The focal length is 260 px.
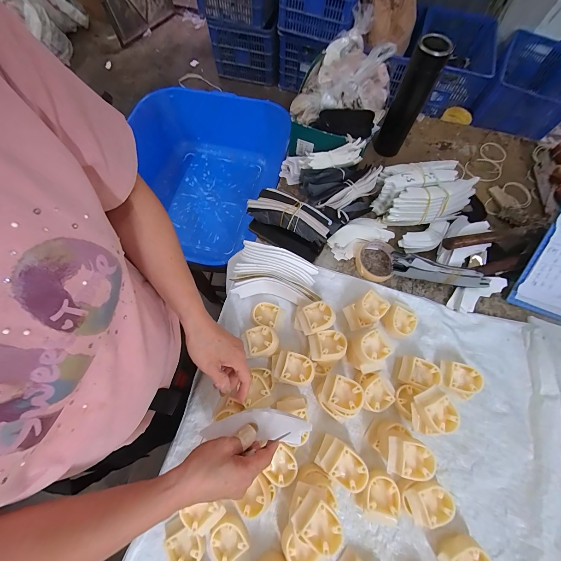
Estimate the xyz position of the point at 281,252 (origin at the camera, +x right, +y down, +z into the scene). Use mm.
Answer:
(1, -56, 516)

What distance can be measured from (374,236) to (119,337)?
1.666 feet

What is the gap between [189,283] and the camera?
0.331 m

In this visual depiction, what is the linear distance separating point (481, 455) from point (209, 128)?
3.720ft

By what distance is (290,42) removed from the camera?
1.480 meters

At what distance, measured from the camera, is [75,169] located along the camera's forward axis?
7.18 inches

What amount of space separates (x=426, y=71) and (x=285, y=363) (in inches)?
24.18

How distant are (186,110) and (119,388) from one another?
96.5 centimetres

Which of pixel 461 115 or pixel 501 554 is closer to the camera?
pixel 501 554

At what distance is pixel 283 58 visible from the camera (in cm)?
155.1

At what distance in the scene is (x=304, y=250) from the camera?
22.71 inches

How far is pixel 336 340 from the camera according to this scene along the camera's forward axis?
1.474ft

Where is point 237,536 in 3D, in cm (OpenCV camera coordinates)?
(-6.1, 36.8, 37.2)

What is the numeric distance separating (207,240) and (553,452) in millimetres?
903

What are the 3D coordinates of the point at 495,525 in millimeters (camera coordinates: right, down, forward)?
(329, 376, 396)

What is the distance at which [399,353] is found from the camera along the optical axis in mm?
492

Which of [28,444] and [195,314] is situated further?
[195,314]

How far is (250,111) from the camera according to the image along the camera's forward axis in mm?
852

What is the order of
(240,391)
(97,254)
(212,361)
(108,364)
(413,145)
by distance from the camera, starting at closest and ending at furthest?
(97,254) → (108,364) → (212,361) → (240,391) → (413,145)

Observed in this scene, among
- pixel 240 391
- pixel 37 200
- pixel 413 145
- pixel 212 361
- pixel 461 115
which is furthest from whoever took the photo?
pixel 461 115

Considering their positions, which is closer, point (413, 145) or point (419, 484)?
point (419, 484)

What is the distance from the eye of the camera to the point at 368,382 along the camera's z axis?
0.439 m

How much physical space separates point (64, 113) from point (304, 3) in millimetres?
1673
